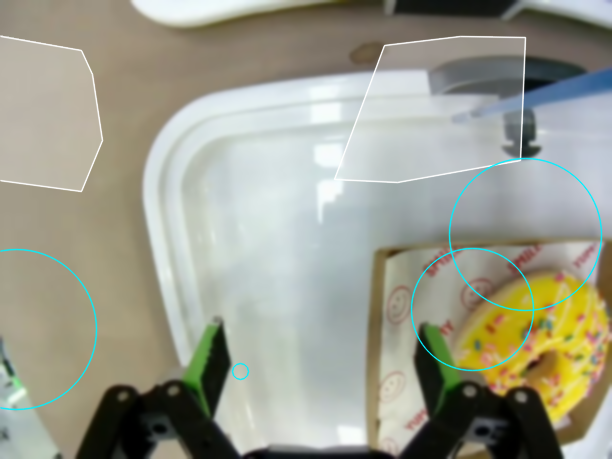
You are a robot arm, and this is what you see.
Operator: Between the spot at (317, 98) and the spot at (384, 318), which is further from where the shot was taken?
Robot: the spot at (384, 318)
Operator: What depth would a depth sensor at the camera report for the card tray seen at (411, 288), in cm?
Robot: 15.6 centimeters
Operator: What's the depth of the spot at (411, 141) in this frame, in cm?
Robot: 14.2 centimeters
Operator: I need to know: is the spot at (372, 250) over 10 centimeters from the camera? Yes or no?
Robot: yes
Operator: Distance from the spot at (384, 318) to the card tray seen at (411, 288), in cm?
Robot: 1.9 centimeters
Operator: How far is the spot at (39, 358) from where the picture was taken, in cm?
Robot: 23.1 centimeters
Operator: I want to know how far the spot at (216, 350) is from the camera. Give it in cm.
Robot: 12.4 centimeters
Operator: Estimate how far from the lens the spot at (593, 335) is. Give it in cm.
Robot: 11.9 centimeters
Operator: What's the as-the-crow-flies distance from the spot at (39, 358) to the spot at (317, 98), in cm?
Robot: 31.1 centimeters
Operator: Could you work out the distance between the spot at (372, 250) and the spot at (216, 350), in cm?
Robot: 8.2 centimeters
